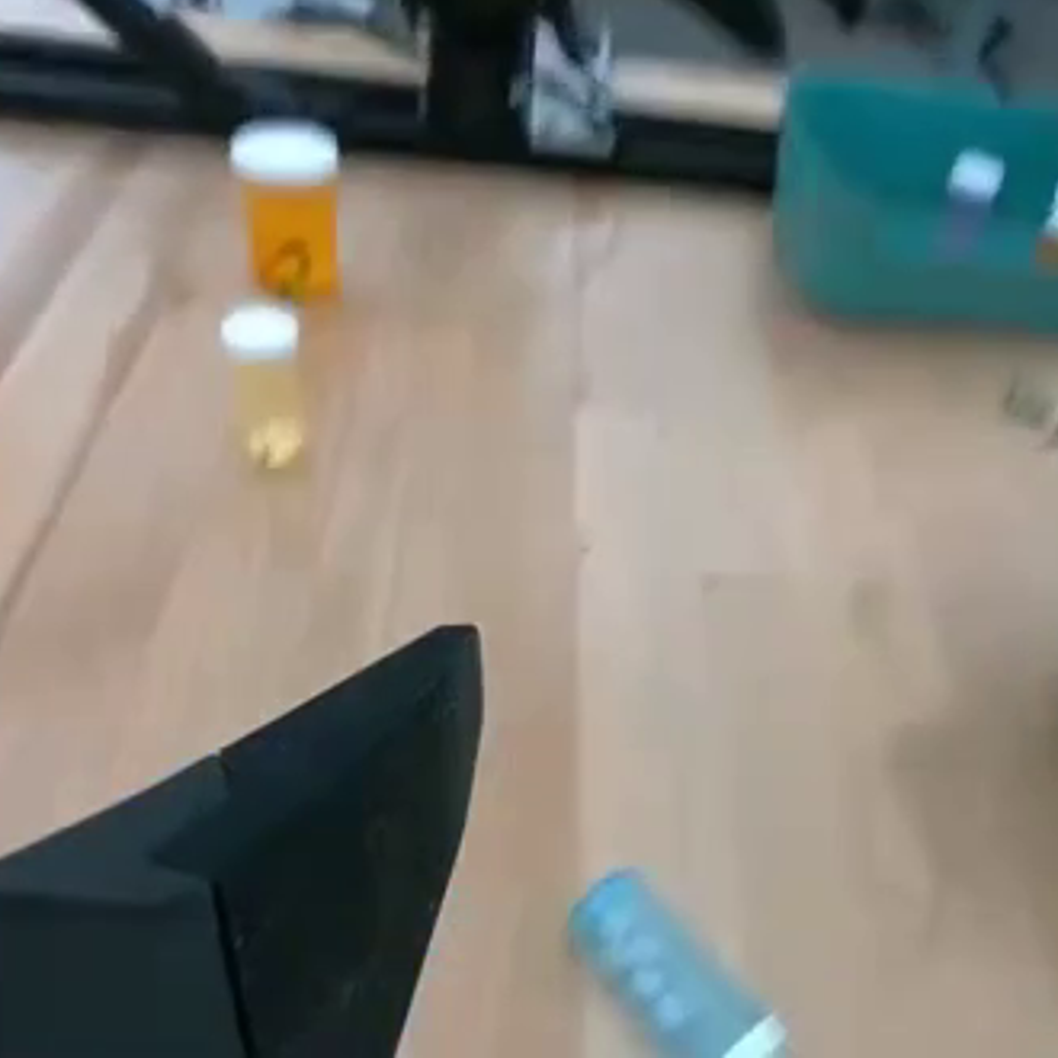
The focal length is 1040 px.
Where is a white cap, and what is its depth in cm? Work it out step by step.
Location: (280, 149)
Endpoints: (232, 152), (338, 152)
Size in the image = 338 − 232 = 106 px
True size ≈ 4.5 cm
Distance from the camera = focal length × true size / size in the image = 1040 × 4.5 / 106 = 44.2 cm
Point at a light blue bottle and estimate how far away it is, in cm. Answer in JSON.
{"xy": [617, 918], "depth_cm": 28.0}
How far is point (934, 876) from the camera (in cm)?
32.2
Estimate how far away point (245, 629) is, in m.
0.349
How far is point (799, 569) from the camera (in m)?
0.411
